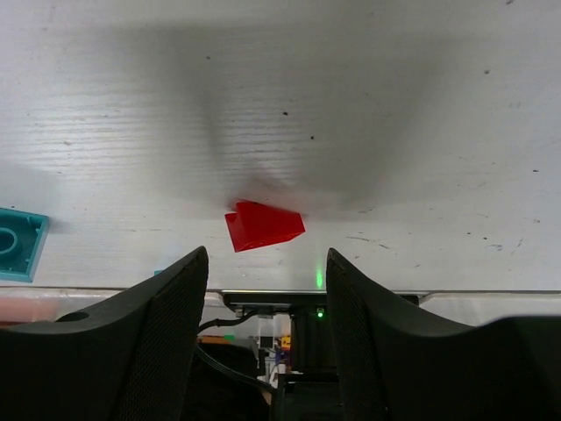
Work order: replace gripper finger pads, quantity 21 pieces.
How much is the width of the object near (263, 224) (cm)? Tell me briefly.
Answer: Looks like 2.0 cm.
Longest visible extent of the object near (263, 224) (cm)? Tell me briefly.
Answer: Around 3.5 cm long.
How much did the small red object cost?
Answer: The photo can't show what the red object cost, so I can't tell.
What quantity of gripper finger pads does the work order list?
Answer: The work order lists 21 pieces.
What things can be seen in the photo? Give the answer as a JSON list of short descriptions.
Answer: ["small red object", "teal object at the left edge", "whitish surface with dark specks", "two black gripper fingers", "dark cable", "small green light"]
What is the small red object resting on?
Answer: A whitish, marked flat surface
